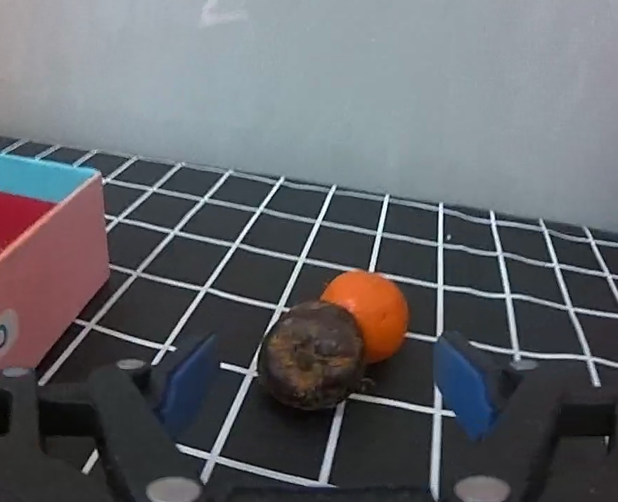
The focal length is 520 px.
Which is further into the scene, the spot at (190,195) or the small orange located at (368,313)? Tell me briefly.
The spot at (190,195).
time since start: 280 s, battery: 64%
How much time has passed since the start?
280 seconds
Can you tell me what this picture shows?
A robot gripper is positioned in front of a dark brown, rotten-looking round fruit and a bright orange one on a black surface with white grid lines, with part of a pink and blue box at the left.
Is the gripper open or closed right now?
It's open.
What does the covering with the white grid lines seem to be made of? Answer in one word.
Fabric
